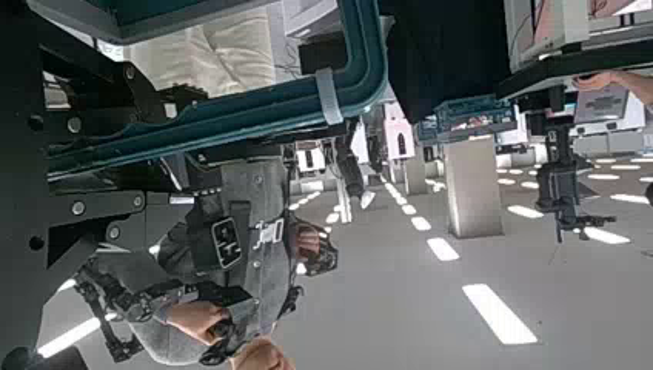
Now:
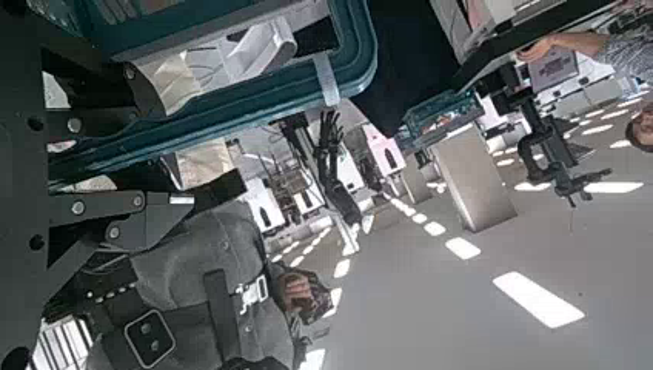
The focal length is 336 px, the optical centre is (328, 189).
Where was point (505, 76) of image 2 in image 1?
[552, 98]
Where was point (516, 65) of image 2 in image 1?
[566, 90]
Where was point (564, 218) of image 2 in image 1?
[548, 250]
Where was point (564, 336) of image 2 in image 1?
[512, 354]
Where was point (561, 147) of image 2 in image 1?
[570, 183]
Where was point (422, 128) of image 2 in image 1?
[451, 124]
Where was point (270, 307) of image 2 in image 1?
[279, 250]
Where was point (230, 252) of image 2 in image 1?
[261, 187]
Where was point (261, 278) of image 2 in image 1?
[280, 220]
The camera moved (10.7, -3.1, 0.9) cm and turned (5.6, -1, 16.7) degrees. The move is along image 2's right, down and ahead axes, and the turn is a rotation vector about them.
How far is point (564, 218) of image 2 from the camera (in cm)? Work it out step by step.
Match in image 1: (548, 250)
Lens distortion: small
With the camera's turn undone = (548, 250) rotated by (-5.6, 1, -16.7) degrees = (573, 216)
Shift in x = 573 - 564 = 9 px, too small to triangulate
Depth by eye ≈ 459.5 cm
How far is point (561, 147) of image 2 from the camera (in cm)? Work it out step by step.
Match in image 1: (570, 183)
Lens distortion: small
With the camera's turn undone = (570, 183) rotated by (-5.6, 1, -16.7) degrees = (570, 145)
Shift in x = 570 - 561 = 9 px, too small to triangulate
Depth by eye ≈ 407.9 cm
